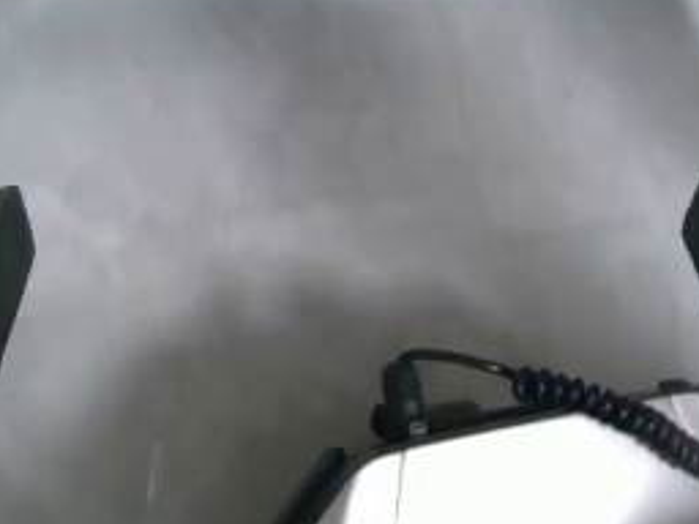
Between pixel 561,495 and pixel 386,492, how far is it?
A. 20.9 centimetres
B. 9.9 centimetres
B
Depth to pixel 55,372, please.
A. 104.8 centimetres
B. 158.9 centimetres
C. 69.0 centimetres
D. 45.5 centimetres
C
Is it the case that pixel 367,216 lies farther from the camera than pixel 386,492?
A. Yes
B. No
A
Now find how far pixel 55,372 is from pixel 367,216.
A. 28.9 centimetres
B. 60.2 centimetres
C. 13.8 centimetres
A
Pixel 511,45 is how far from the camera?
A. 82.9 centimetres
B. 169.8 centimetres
A
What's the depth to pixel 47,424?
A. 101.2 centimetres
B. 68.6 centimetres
B
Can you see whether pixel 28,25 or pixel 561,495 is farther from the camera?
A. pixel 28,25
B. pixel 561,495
A
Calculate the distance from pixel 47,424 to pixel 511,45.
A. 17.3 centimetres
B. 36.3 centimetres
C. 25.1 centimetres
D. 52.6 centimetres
D
